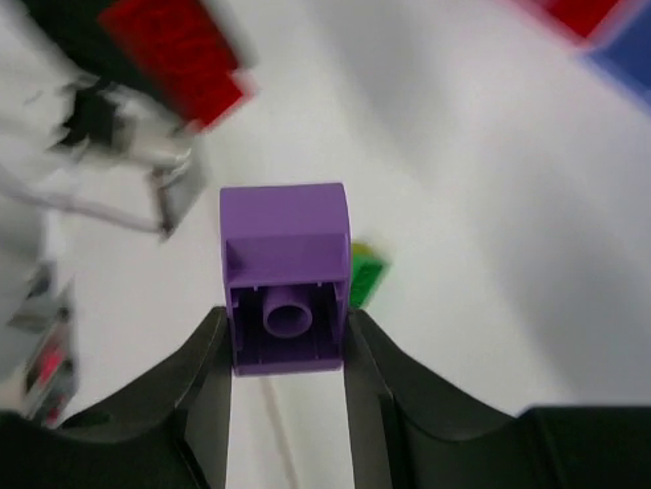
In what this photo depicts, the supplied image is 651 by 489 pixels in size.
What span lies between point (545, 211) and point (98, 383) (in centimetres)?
75.7

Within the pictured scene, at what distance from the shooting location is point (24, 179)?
1.191 metres

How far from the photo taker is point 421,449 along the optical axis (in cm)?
6.1

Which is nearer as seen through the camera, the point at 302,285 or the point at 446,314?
the point at 302,285

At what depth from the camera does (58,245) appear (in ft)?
3.524

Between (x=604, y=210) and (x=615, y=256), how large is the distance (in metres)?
0.027

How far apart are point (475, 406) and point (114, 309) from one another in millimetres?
816

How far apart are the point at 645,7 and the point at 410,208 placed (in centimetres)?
19.7

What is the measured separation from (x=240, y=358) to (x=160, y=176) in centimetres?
59.7

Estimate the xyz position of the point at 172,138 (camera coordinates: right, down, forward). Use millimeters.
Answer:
(-197, -137, 662)

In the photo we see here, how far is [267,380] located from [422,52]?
32.2cm

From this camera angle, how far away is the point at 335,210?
0.129m

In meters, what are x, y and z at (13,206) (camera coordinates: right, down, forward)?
(-0.771, -0.095, 1.242)

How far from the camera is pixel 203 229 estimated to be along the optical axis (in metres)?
0.623

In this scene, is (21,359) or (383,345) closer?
(383,345)

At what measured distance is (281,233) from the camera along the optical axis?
0.125 metres

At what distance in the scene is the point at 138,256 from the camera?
76.4 cm

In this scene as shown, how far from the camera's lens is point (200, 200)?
0.639 m

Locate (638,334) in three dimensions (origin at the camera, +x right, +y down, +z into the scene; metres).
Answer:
(0.160, 0.046, 0.273)

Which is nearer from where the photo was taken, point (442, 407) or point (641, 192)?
point (442, 407)

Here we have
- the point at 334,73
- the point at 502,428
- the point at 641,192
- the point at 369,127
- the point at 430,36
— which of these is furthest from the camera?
the point at 334,73

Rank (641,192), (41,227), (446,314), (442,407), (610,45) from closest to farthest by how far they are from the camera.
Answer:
1. (442,407)
2. (610,45)
3. (641,192)
4. (446,314)
5. (41,227)

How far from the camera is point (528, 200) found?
326 millimetres
